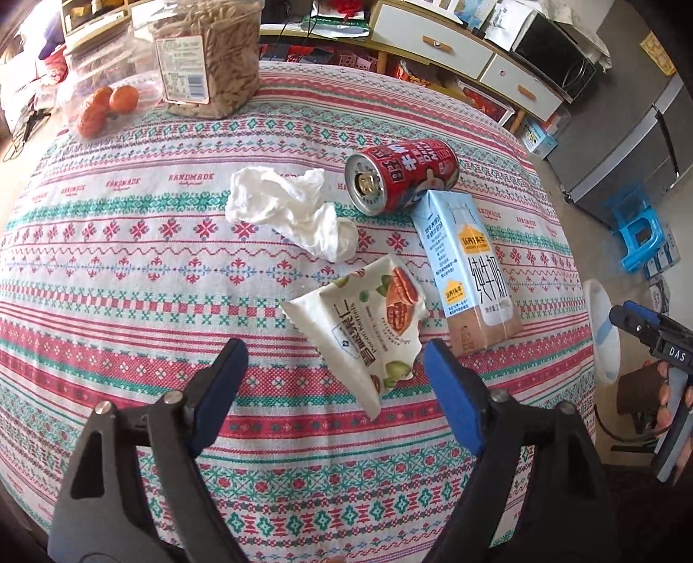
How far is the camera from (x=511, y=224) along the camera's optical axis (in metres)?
0.247

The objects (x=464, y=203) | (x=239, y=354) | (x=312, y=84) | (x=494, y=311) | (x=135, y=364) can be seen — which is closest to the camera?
(x=239, y=354)

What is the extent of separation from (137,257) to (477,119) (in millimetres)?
468

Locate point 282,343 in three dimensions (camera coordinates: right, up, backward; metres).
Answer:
(-0.031, -0.041, -0.149)

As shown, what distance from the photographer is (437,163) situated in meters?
0.181

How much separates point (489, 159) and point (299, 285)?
0.303 meters

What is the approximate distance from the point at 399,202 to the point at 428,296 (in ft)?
0.234

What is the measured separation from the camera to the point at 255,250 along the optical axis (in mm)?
167

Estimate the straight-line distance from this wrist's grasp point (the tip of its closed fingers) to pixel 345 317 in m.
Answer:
0.026

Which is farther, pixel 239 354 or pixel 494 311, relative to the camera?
pixel 494 311

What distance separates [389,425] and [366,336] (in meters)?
0.061

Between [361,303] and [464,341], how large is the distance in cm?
7.5

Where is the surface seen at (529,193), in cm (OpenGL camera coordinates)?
(26.9, 11.0, -28.4)

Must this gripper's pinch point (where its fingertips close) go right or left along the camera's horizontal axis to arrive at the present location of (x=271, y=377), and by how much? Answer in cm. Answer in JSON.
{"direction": "left", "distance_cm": 3.6}

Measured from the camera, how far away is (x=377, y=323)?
0.165 m

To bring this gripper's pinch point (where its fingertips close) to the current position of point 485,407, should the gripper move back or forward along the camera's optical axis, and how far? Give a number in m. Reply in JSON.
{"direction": "back", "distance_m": 0.065}

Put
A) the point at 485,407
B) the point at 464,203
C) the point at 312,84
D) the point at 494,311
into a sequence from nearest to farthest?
the point at 485,407, the point at 494,311, the point at 464,203, the point at 312,84

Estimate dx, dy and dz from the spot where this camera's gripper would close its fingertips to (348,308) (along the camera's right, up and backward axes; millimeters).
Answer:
(8, 14, -26)

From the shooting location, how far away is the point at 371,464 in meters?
0.132

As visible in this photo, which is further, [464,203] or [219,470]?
[464,203]

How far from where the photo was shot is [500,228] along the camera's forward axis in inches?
9.34

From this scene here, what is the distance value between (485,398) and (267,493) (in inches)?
5.06

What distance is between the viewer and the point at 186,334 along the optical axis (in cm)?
13.8

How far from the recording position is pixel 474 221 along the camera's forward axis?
17.7 cm

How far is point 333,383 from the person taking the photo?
150 mm

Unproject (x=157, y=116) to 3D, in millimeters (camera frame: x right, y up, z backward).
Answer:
(-191, 169, -203)

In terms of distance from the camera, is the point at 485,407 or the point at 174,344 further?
the point at 174,344
